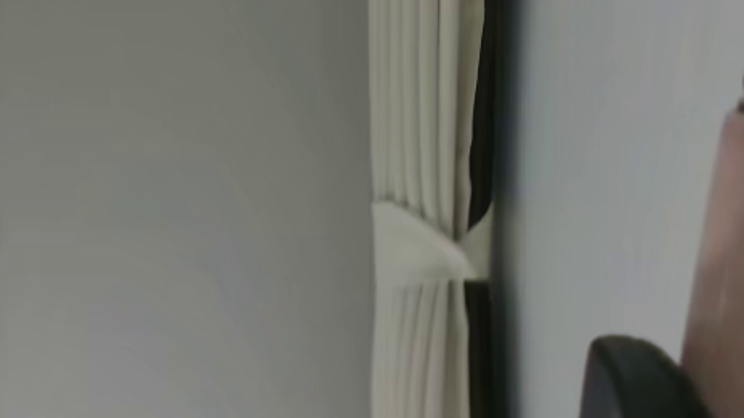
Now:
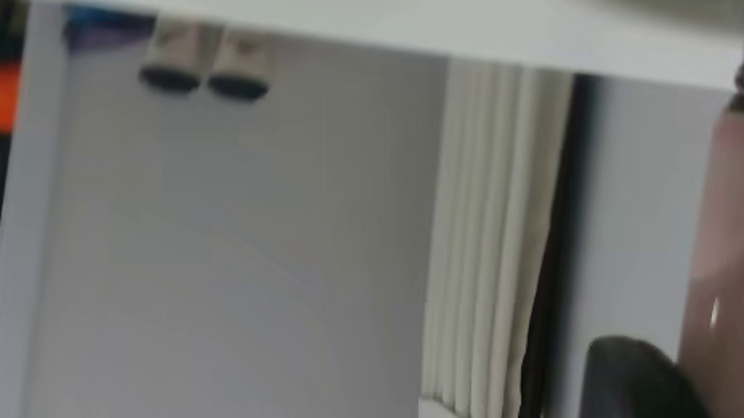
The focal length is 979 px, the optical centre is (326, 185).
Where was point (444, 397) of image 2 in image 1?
[397, 195]
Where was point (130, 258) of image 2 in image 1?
[68, 102]
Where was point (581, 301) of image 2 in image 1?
[521, 82]
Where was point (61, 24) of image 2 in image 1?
out of view
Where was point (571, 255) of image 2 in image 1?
[508, 39]
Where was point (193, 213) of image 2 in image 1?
[125, 50]
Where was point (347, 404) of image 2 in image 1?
[304, 222]
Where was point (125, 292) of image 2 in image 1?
[68, 137]
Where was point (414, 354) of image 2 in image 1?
[364, 166]
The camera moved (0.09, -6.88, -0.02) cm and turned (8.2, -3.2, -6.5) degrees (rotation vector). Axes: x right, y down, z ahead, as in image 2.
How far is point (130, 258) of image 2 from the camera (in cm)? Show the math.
Same point in image 1: (68, 102)
Lens distortion: small
Corrected for the turn = (68, 102) rotated by (-8.2, 3.2, 6.5) degrees = (129, 217)
Disparity in y = 217 - 258 = -41 px
Pixels from centre = 217 - 185 = 32 px
Depth = (focal length * move down - pixels from centre * move ahead) / disparity = (979 * (-6.88) - 32 * (-0.02)) / (-41) = (-6735.52 - (-0.64)) / (-41) = -6734.88 / (-41) = 164.3 cm
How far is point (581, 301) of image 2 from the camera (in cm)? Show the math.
Same point in image 1: (521, 82)
Lens distortion: small
Corrected for the turn = (521, 82) rotated by (-8.2, 3.2, 6.5) degrees = (580, 248)
Disparity in y = 248 - 301 = -53 px
Pixels from centre = 248 - 185 = 63 px
Depth = (focal length * move down - pixels from centre * move ahead) / disparity = (979 * (-6.88) - 63 * (-0.02)) / (-53) = (-6735.52 - (-1.26)) / (-53) = -6734.26 / (-53) = 127.1 cm
